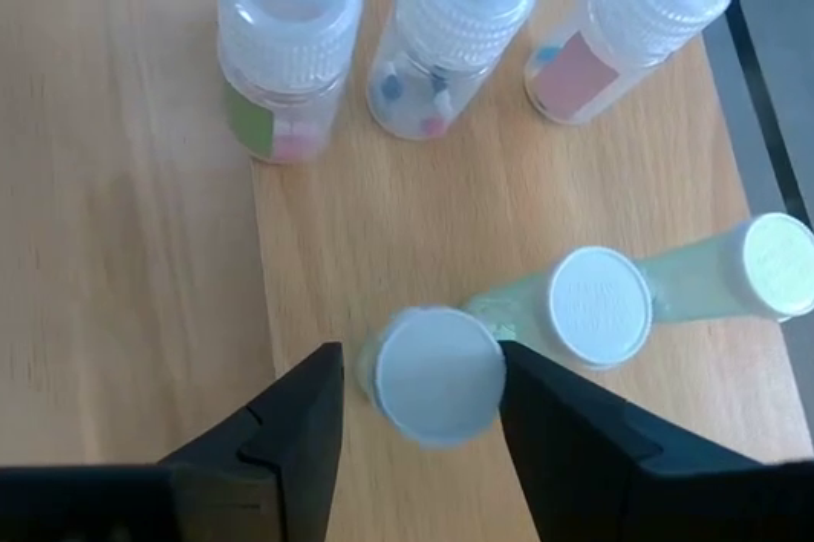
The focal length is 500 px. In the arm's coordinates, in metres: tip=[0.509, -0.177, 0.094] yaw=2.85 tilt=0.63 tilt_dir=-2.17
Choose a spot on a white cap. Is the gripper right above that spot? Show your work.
White cap: pixel (439, 375)
Spot straight below the gripper: (428, 360)
Gap right in the picture ≈ -0.002 m
Gap up in the picture ≈ -0.005 m
Picture right, in the arm's axes = (cos(yaw), sin(yaw)) = (cos(2.85), sin(2.85)) = (-0.958, 0.287)
Picture up, in the arm's axes = (-sin(yaw), cos(yaw)) = (-0.287, -0.958)
Move = gap right * picture right + gap up * picture up = -0.002 * (-0.958, 0.287) + (-0.005) * (-0.287, -0.958) = (0.003, 0.004) m
Goal = tip + move = (0.509, -0.177) + (0.003, 0.004) = (0.512, -0.173) m
Distance to move = sqrt(0.003^2 + 0.004^2) = 0.005 m
Lined up (within 0.02 m)? 0.005 < 0.02, so yes
